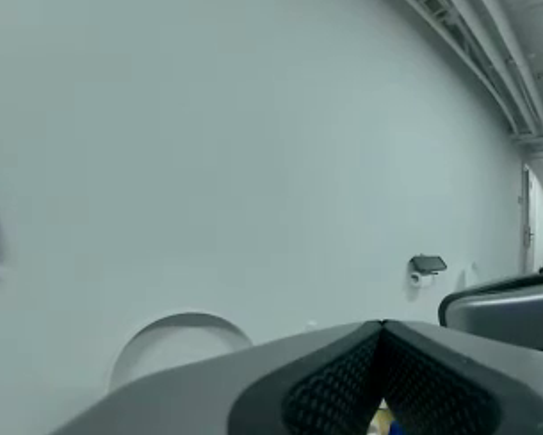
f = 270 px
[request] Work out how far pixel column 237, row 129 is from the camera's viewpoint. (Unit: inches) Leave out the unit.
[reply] 33.2
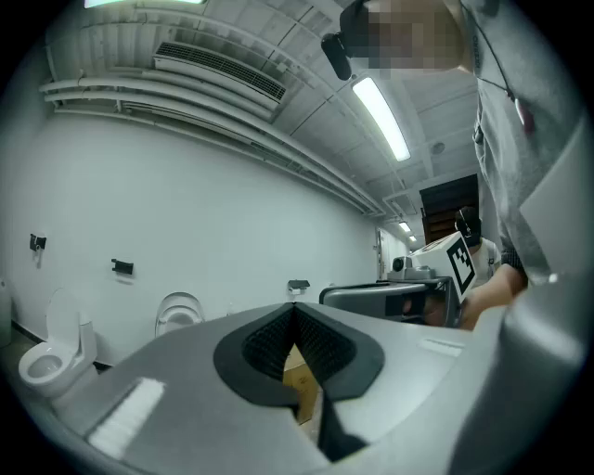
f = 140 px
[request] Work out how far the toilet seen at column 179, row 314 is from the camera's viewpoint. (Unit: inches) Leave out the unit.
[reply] 29.4
